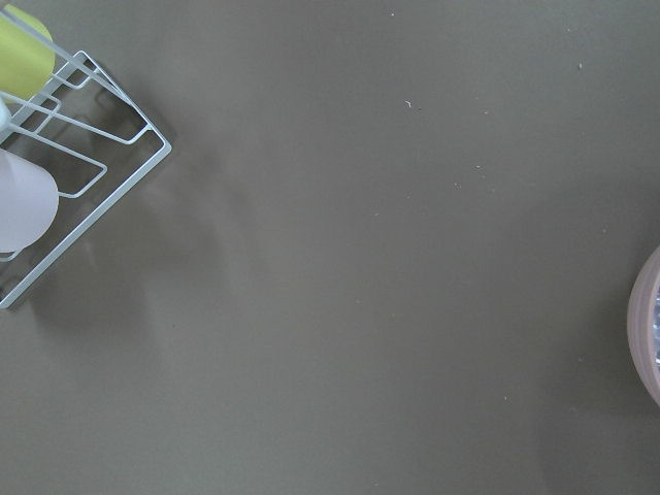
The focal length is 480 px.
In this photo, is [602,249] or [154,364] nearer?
[602,249]

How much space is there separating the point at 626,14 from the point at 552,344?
299 mm

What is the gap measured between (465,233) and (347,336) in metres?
0.139

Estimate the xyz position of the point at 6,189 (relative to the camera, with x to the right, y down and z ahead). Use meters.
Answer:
(-0.224, -0.042, 0.331)

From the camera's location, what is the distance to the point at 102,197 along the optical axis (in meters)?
0.453

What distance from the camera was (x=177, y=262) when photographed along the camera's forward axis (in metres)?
0.444

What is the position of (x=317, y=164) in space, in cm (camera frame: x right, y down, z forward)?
(-1.2, -7.9, 43.9)

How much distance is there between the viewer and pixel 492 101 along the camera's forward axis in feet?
1.406

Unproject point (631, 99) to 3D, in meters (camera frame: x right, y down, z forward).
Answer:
(0.263, -0.132, 0.418)

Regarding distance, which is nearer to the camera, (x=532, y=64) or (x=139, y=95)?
(x=532, y=64)

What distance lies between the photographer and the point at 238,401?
16.95 inches

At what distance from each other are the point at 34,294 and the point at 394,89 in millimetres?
389

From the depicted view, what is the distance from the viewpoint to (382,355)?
42.2cm

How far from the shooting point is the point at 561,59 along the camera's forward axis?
1.395ft

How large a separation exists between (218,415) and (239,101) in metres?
0.289

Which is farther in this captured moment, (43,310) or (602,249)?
(43,310)

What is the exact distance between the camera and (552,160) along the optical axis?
42.0 cm

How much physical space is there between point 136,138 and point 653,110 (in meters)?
0.464

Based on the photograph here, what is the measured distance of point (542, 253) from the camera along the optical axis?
0.416 meters

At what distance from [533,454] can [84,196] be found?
0.466 metres

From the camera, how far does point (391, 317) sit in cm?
42.3
